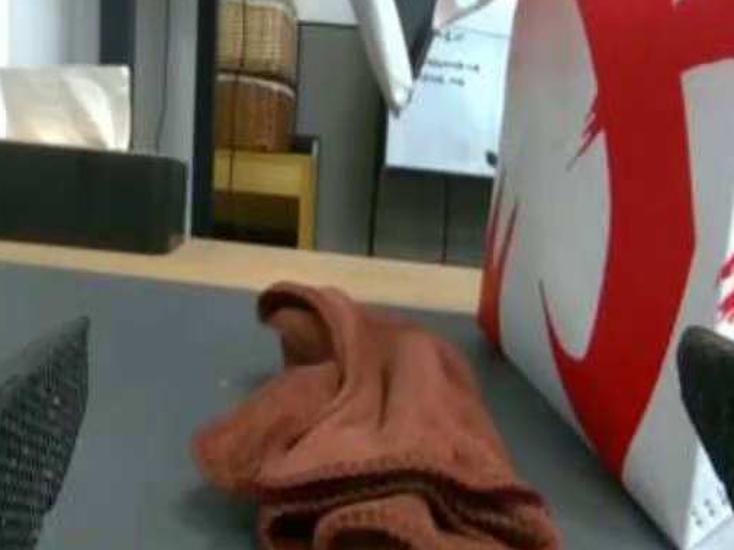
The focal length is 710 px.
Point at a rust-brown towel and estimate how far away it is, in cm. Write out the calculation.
Location: (370, 457)
Edges: (251, 396), (558, 548)
Size in pixels = √((558 - 251)² + (548 - 396)²) = 343 px
Actual size ≈ 13.5 cm
Depth = focal length · actual size / size in pixels = 710 · 13.5 / 343 = 27.9 cm
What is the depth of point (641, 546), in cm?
32.5
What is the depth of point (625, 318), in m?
0.359
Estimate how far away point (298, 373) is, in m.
0.314
